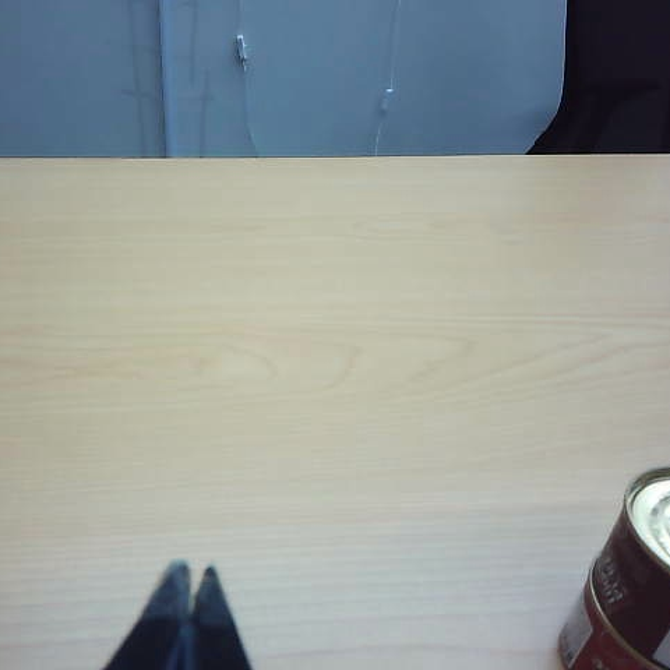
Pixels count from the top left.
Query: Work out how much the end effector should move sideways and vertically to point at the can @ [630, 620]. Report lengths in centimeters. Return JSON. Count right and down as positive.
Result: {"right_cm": 12.2, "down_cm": 8.9}
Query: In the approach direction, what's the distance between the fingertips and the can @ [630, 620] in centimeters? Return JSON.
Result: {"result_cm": 6.3}
